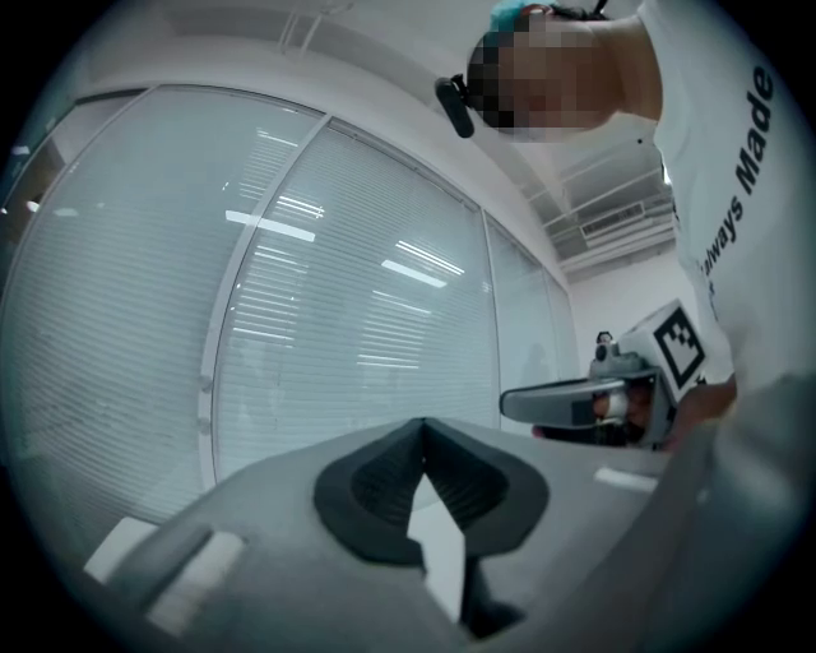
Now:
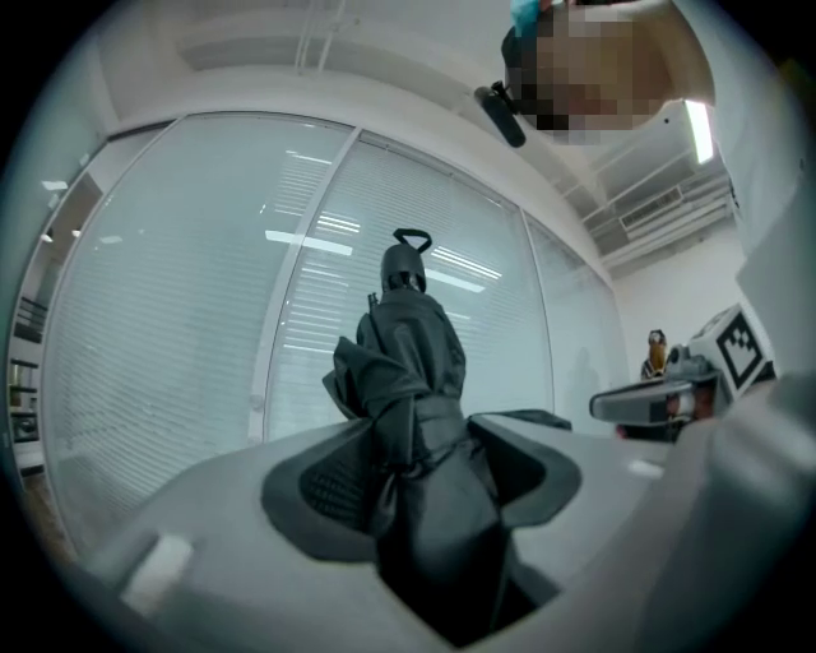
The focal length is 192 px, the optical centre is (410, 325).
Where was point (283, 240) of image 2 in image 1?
[240, 221]
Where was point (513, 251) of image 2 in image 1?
[471, 249]
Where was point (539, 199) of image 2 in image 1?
[506, 202]
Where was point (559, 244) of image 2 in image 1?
[519, 246]
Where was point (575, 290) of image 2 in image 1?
[531, 290]
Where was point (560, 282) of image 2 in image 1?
[516, 282]
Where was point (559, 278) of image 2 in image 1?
[515, 278]
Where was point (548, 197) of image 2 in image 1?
[516, 200]
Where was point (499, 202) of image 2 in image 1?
[464, 200]
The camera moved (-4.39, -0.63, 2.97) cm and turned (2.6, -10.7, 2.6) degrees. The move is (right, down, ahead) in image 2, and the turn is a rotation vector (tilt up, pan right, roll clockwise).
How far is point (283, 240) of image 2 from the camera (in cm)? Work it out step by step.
Match in image 1: (240, 221)
Lens distortion: too large to triangulate
Depth by eye: about 43.8 cm
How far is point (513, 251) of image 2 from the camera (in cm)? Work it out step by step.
Match in image 1: (471, 249)
Lens distortion: too large to triangulate
Depth by eye: about 98.5 cm
